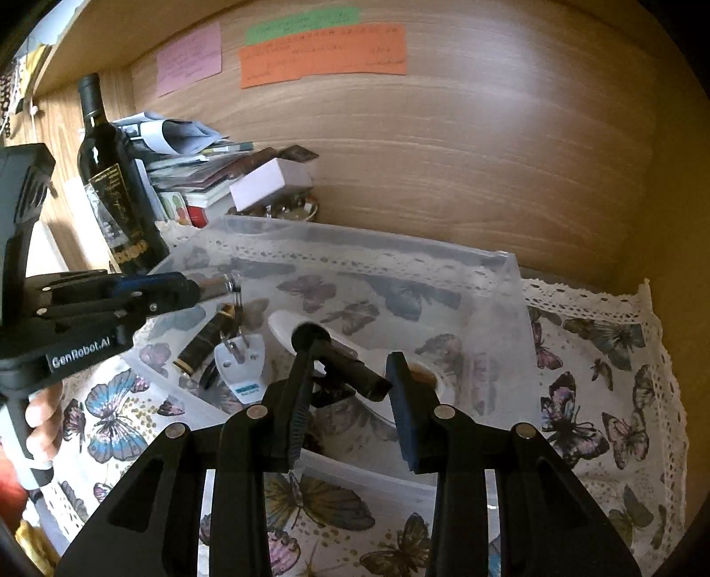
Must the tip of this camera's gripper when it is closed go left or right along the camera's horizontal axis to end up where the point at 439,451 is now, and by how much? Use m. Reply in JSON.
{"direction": "right", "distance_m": 0.024}

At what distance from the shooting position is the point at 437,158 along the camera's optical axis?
0.257 metres

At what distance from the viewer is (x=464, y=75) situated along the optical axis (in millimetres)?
187

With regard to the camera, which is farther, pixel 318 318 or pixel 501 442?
pixel 318 318

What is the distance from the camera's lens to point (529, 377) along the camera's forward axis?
0.324 feet

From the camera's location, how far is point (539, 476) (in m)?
0.046

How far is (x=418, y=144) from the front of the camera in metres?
0.254

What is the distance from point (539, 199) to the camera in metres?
0.239

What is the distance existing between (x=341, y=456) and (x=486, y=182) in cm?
28.9

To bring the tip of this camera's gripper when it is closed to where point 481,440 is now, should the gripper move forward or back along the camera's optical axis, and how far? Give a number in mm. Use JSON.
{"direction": "back", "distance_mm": 68}

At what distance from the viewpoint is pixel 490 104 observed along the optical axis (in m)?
0.198

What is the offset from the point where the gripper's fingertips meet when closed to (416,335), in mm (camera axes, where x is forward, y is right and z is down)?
(82, 52, -4)

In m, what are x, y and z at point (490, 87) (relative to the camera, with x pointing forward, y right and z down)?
(0.186, 0.140, -0.205)

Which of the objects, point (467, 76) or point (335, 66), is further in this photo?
point (335, 66)

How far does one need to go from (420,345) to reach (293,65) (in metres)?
0.324

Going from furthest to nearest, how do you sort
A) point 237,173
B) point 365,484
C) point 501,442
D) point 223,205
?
1. point 223,205
2. point 237,173
3. point 365,484
4. point 501,442

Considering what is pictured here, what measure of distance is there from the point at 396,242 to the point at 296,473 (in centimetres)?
16.6

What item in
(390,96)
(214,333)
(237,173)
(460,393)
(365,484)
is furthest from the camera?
(237,173)

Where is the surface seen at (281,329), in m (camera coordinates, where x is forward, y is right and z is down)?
(0.193, -0.049, 0.026)

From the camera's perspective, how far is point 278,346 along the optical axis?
0.665 feet

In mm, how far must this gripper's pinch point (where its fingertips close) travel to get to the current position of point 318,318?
105

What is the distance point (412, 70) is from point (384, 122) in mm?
68

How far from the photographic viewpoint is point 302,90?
0.246 metres

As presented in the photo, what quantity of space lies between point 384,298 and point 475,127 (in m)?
0.201

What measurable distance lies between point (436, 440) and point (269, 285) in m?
0.227

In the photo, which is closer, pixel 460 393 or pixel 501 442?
pixel 501 442

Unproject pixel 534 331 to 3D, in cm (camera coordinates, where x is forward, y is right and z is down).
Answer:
(20.3, 16.6, 3.3)
